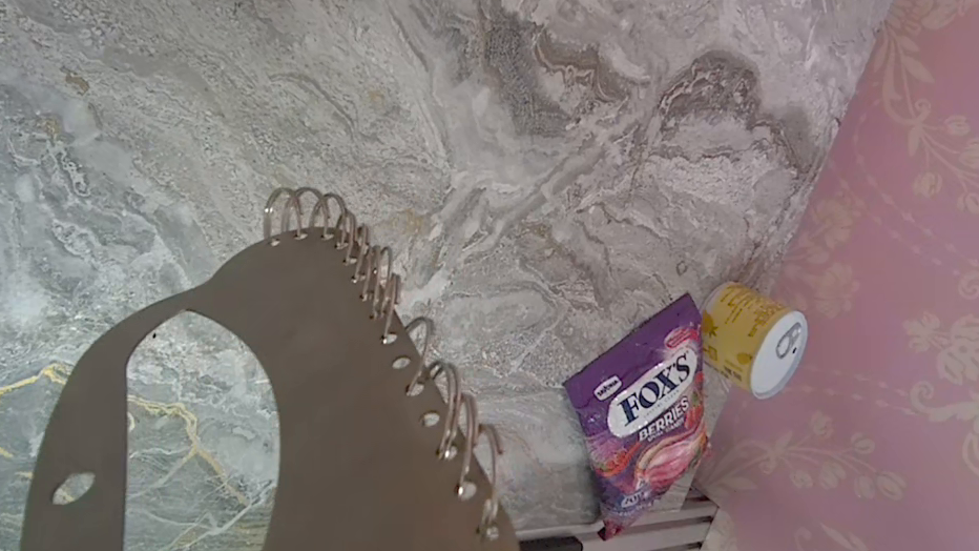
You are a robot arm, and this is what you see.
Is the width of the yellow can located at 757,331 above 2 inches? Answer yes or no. yes
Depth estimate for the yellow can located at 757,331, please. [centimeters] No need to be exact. 57 centimeters
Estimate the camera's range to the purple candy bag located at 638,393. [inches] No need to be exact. 22 inches
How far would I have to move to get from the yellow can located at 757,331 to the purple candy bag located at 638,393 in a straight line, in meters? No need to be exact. 0.11 meters
